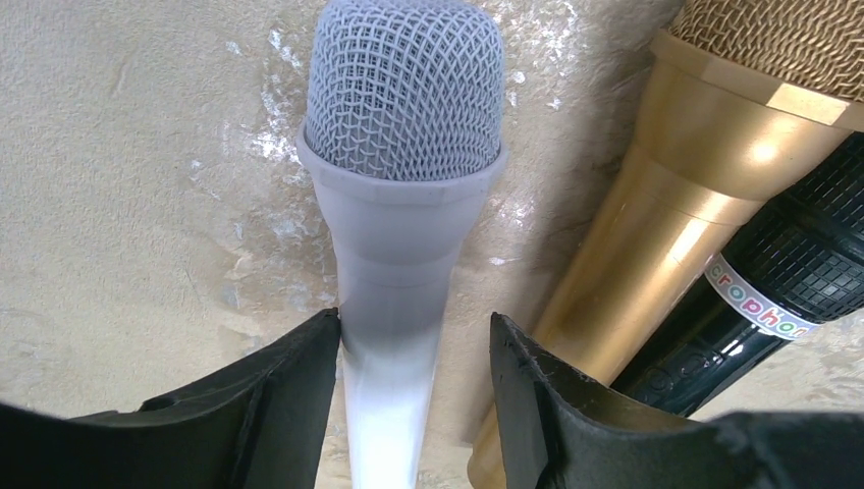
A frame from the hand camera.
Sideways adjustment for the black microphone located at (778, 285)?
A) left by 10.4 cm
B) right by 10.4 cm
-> B
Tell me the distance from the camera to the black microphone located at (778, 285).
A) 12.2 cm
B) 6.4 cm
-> A
